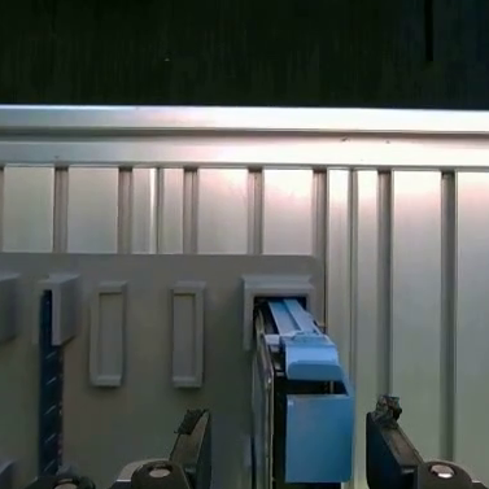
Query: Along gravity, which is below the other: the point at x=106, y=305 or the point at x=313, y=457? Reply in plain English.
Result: It's the point at x=106, y=305.
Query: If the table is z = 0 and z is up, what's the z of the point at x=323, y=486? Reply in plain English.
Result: It's 15.3 cm up.
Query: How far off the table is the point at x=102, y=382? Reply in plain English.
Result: Its height is 1.8 cm.
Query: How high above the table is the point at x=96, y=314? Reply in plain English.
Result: Its height is 1.6 cm.
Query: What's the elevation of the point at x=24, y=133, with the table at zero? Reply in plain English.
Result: Its height is 0.0 cm.
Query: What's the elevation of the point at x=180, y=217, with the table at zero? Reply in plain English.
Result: It's 0.0 cm up.
